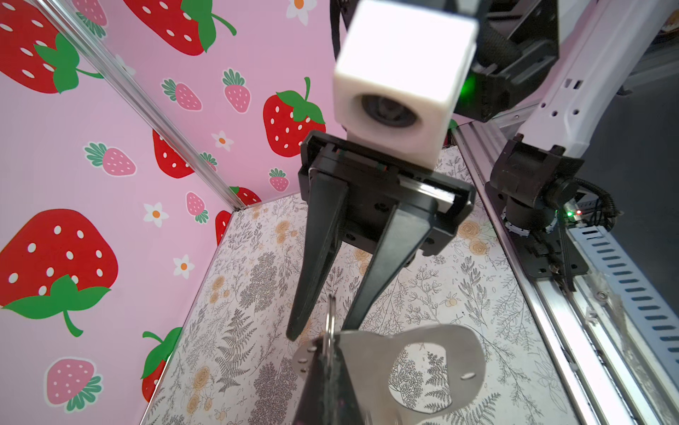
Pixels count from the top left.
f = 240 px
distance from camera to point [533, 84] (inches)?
6.9 in
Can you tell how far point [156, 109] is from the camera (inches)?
25.3 in
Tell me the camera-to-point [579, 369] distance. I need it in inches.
11.1 in
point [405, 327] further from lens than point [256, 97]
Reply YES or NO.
NO
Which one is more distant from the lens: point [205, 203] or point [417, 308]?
point [205, 203]
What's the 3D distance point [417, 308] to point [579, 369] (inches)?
7.6 in
